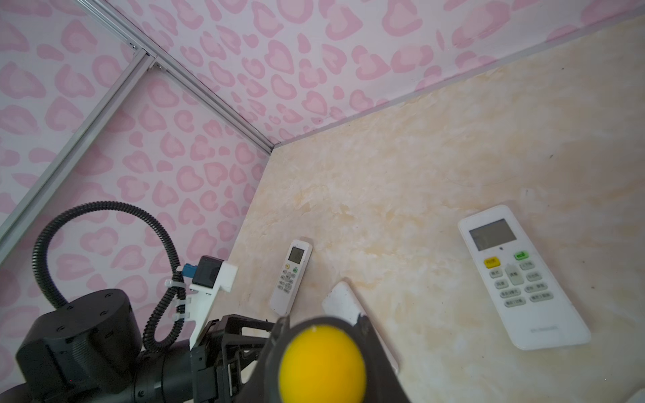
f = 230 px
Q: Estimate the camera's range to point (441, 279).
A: Approx. 0.281 metres
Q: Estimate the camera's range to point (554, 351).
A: Approx. 0.200 metres
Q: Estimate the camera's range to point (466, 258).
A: Approx. 0.273 metres
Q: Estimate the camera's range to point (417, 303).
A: Approx. 0.287 metres
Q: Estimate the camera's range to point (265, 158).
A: Approx. 0.847 metres
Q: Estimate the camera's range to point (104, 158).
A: Approx. 0.535 metres
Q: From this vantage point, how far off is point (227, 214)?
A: Approx. 0.740 metres
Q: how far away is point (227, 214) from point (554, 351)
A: Approx. 0.749 metres
